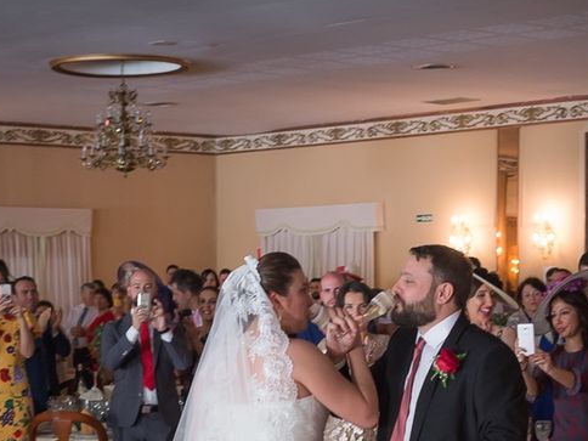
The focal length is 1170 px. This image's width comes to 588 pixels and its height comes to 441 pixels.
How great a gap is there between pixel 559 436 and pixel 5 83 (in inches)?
279

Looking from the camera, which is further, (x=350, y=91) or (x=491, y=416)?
(x=350, y=91)

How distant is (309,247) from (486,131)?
2.99 m

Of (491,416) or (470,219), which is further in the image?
(470,219)

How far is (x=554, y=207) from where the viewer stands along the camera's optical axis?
12742mm

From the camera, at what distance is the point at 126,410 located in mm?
6262

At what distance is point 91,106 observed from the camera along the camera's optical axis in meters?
12.9

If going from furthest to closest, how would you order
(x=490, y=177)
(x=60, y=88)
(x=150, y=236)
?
(x=150, y=236)
(x=490, y=177)
(x=60, y=88)

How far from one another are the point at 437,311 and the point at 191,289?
424 centimetres

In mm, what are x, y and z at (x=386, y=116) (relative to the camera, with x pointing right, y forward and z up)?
(1111, 14091, 1249)

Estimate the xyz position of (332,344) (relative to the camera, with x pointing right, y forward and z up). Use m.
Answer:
(0.13, 3.87, -0.41)

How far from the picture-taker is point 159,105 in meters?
12.8

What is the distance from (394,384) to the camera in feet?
12.7

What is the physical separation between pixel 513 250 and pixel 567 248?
671 mm

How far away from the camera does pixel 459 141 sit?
1367 centimetres

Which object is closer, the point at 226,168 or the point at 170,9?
the point at 170,9

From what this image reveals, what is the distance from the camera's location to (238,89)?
11.5 m

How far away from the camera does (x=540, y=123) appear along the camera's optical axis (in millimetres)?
12878

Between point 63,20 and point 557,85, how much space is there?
540 centimetres

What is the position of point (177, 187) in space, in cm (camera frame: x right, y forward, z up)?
(-160, 1619, 45)

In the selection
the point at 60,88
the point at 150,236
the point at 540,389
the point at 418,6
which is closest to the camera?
the point at 540,389

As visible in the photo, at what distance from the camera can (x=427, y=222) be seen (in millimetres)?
13968

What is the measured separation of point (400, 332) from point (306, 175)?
1147 centimetres
